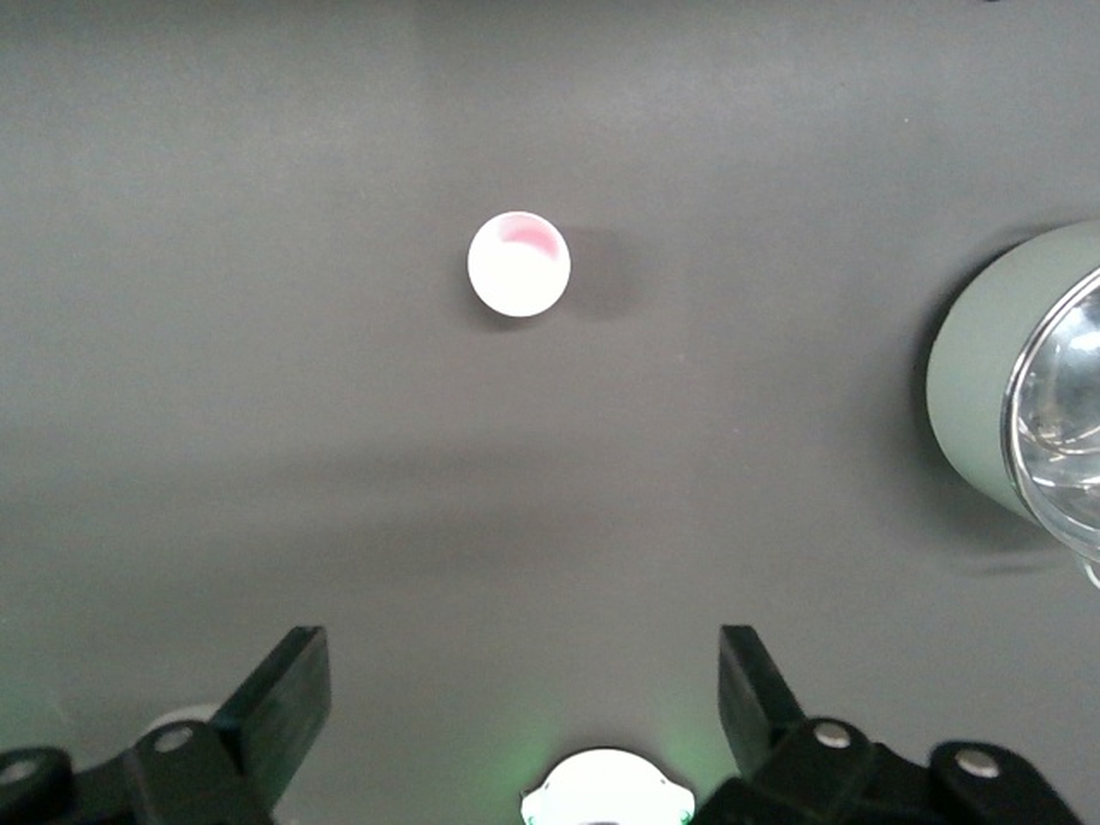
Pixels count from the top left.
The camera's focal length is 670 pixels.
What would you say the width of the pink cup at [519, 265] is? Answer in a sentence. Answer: A gripper closing on the pink cup at [519, 265] needs an opening of about 3.2 in.
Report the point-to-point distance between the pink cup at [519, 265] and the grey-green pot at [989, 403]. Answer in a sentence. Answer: The distance separating the pink cup at [519, 265] and the grey-green pot at [989, 403] is roughly 14.5 in.
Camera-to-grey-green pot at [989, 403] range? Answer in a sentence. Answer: The camera is separated from the grey-green pot at [989, 403] by 19.0 in.
